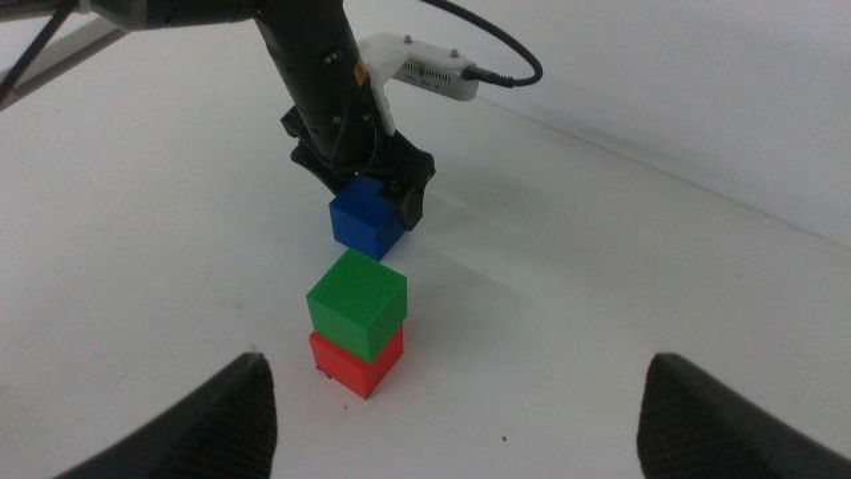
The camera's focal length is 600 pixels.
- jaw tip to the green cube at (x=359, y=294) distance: 287 mm
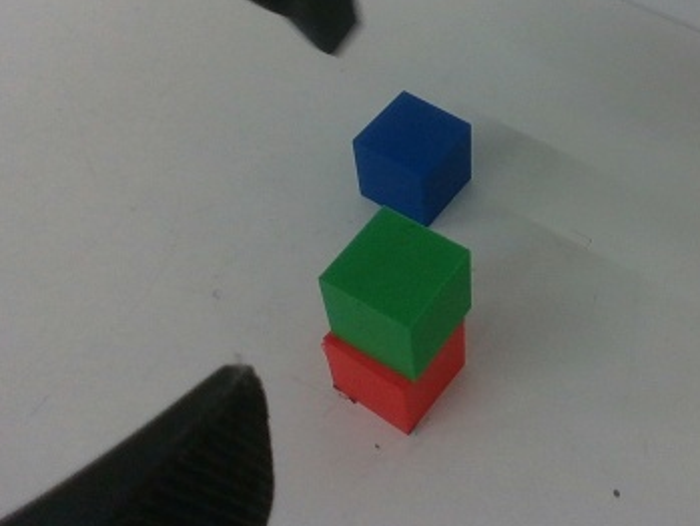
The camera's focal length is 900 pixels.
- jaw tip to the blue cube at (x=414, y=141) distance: 419 mm
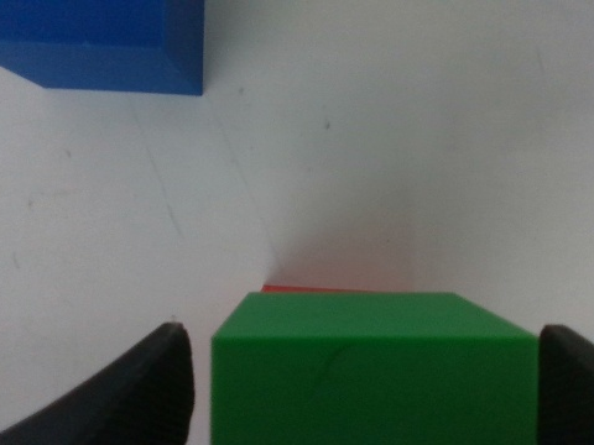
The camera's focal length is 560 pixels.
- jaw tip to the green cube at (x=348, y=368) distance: 29 mm
